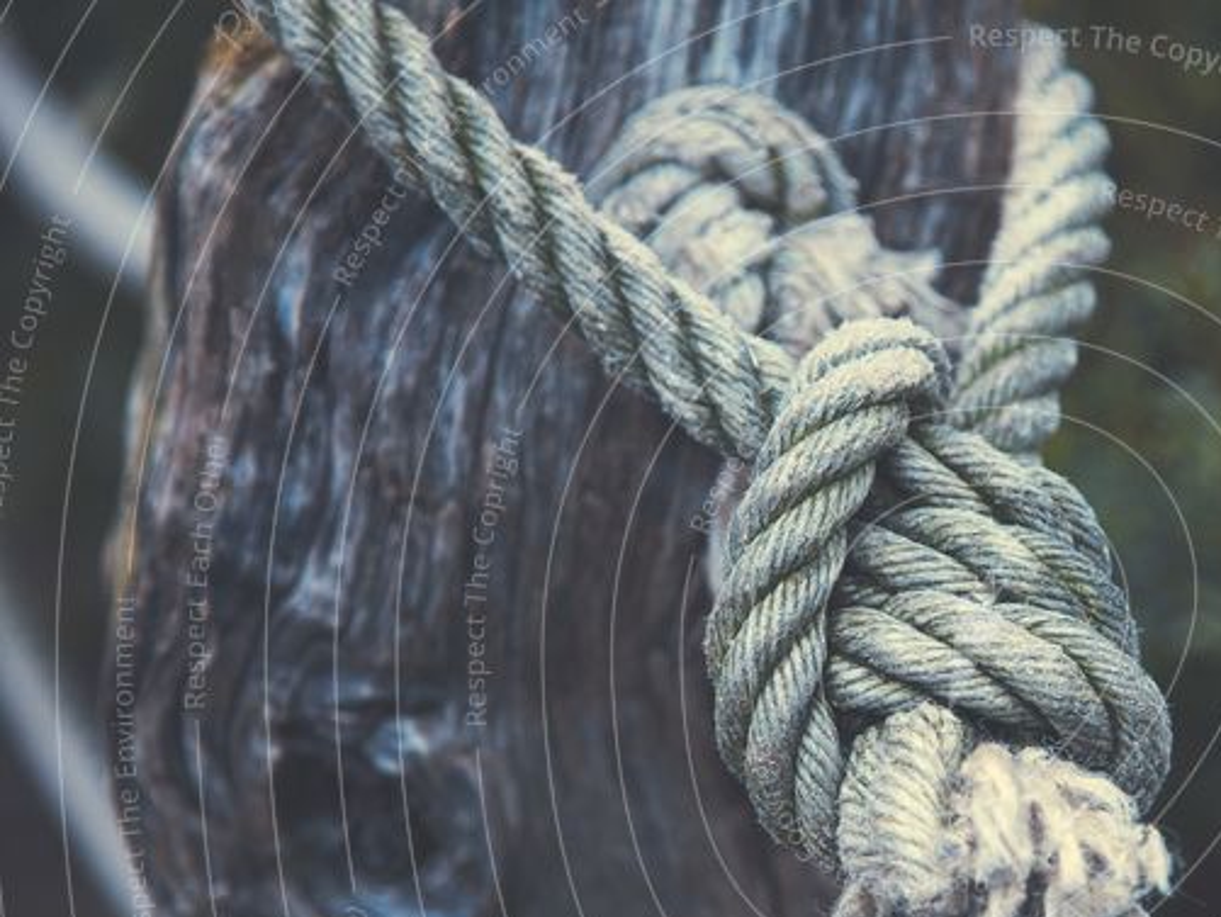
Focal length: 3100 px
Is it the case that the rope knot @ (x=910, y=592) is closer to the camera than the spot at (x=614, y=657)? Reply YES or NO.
YES
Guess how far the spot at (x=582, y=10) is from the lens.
0.620 metres
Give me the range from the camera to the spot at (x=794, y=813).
0.565 metres
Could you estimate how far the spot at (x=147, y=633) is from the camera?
0.643 metres
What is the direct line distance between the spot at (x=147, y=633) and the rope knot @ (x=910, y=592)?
0.182 metres
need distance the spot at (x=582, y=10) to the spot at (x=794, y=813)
0.174 metres
